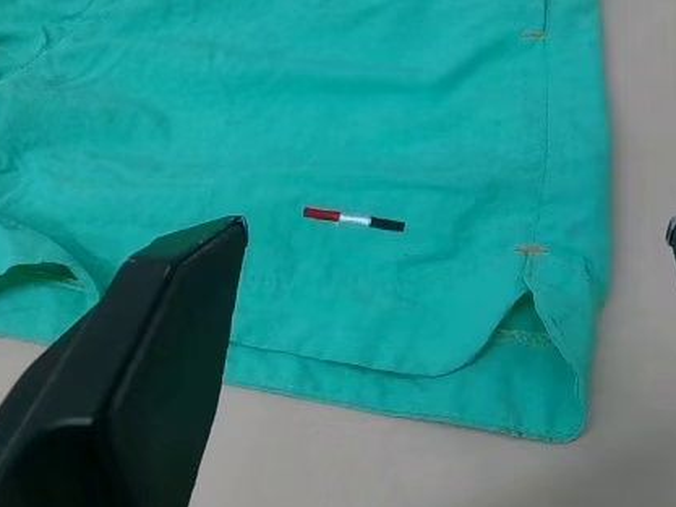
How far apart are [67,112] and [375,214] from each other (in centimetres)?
16.0

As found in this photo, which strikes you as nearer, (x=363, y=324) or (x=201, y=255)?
(x=201, y=255)

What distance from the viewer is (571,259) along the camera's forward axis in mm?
188

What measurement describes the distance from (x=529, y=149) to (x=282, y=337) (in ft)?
0.342

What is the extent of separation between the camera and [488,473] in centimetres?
17.5

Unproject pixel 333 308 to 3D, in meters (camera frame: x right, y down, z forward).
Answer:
(-0.001, 0.018, 0.210)

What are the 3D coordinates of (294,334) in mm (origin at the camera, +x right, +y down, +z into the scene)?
(-14, 26, 210)

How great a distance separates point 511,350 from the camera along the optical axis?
0.183 metres

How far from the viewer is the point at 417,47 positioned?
0.257 meters

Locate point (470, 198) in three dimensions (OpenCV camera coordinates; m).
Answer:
(0.045, -0.018, 0.211)

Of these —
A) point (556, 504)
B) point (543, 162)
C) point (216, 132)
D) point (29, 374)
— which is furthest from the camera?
point (216, 132)

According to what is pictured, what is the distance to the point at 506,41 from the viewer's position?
0.813 ft

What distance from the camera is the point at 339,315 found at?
20.8 centimetres

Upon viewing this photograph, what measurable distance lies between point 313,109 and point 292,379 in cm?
11.3

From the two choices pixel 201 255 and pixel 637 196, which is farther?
pixel 637 196

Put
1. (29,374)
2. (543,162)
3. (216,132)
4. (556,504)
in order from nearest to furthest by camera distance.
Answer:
(29,374), (556,504), (543,162), (216,132)

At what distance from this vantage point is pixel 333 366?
203mm

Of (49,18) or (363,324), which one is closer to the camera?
(363,324)

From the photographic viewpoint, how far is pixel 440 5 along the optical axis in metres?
0.265

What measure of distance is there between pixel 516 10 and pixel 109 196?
18.3cm

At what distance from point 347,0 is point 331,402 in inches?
7.23

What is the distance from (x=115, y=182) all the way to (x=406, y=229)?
0.128 meters

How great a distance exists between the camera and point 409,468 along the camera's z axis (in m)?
0.182
